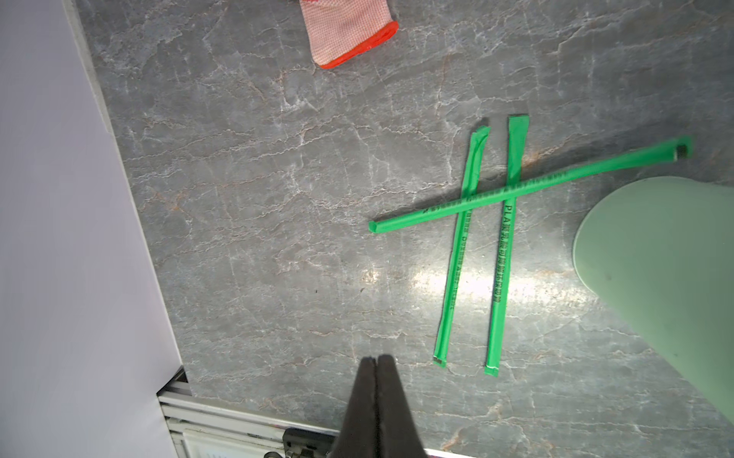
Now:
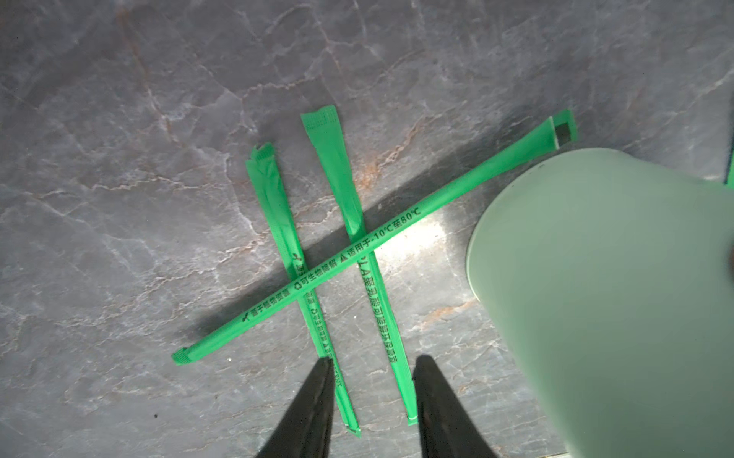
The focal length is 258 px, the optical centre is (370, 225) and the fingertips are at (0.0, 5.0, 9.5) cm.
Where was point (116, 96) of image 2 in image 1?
[423, 88]
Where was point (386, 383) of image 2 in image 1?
[481, 325]
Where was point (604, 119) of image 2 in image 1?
[695, 161]
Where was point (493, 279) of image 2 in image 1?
[599, 252]
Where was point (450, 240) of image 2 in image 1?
[568, 217]
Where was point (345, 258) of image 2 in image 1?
[501, 192]
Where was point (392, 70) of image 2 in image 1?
[566, 104]
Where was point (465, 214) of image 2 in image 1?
[584, 201]
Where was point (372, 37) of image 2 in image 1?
[561, 86]
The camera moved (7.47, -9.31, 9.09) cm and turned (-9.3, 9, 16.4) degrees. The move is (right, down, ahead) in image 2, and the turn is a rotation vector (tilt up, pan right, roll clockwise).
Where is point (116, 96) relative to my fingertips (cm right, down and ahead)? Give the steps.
In image 1: (423, 88)
Lens distortion: small
With the camera's turn undone = (423, 88) rotated by (9.3, -9, -16.4) degrees = (335, 26)
Disparity in x = 335 - 116 = 219 px
Pixels from centre = 335 - 370 = -35 px
Depth = (focal length · move right - pixels from centre · move ahead) / disparity = (258 · 7.47 - (-35) · 9.09) / 219 = (1927.26 - (-318.15)) / 219 = 2245.41 / 219 = 10.3 cm
Right of the camera ≈ -10.1 cm
Down from the camera ≈ -4.8 cm
Offset = (right, down, depth) - fingertips = (-10.1, -4.8, 10.3) - (0.0, 5.0, 9.5) = (-10.1, -9.8, 0.8) cm
Between the fingers? no
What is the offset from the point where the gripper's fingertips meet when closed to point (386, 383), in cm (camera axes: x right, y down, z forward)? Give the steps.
In image 1: (481, 325)
Lens distortion: small
With the camera's turn undone = (481, 325) rotated by (9.3, -9, -16.4) degrees = (448, 249)
Disparity in y = 249 - 383 = -134 px
Pixels from centre = 249 - 225 = 24 px
Depth = (focal length · move down - pixels from centre · move ahead) / disparity = (258 · (-9.31) - 24 · 9.09) / (-134) = (-2401.98 - 218.16) / (-134) = -2620.14 / (-134) = 19.6 cm
Right of the camera ≈ 1.2 cm
Down from the camera ≈ 11.3 cm
Offset = (right, down, depth) - fingertips = (1.2, 11.3, 19.6) - (0.0, 5.0, 9.5) = (1.2, 6.3, 10.1) cm
Between the fingers? no
